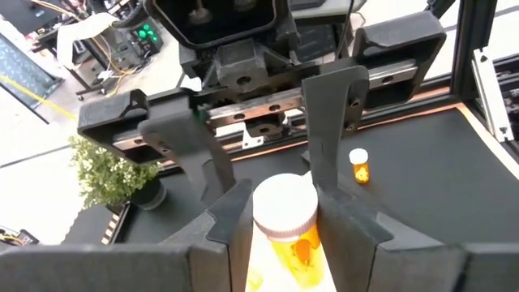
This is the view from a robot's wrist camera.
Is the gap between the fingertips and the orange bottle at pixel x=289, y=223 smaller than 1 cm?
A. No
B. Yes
A
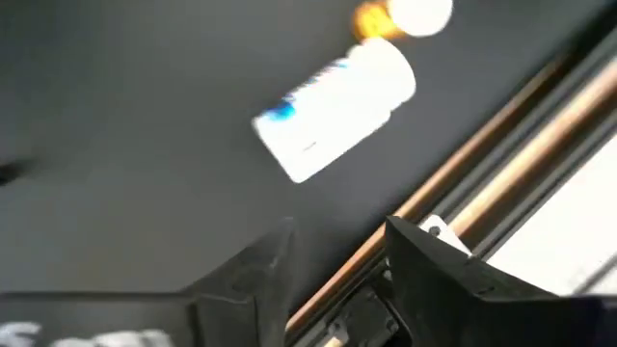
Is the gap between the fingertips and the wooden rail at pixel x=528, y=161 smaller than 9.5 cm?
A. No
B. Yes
A
